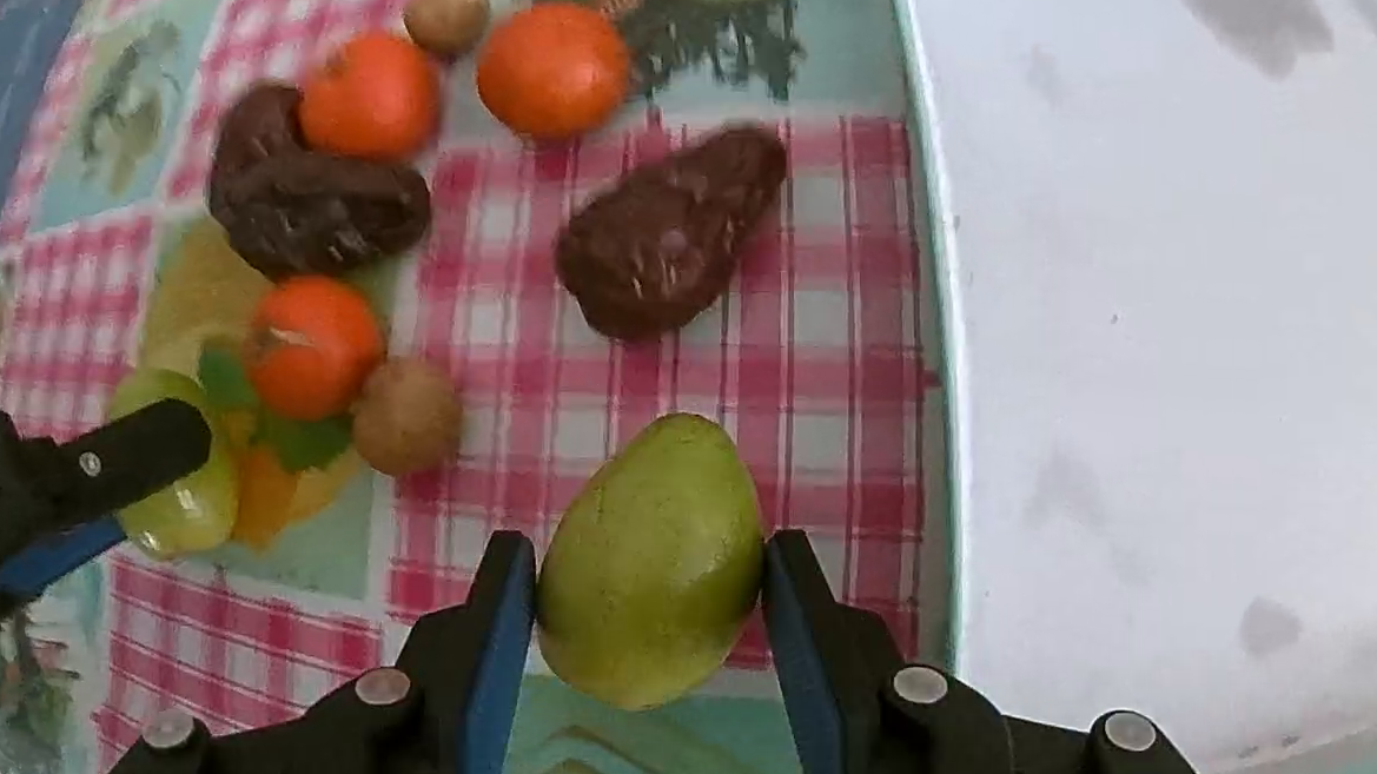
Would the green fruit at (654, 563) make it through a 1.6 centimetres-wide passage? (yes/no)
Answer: no
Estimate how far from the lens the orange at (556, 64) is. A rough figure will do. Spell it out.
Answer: fifteen centimetres
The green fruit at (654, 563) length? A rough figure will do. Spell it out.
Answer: five centimetres
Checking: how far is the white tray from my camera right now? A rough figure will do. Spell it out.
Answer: fourteen centimetres
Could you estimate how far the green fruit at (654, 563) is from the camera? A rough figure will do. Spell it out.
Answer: ten centimetres
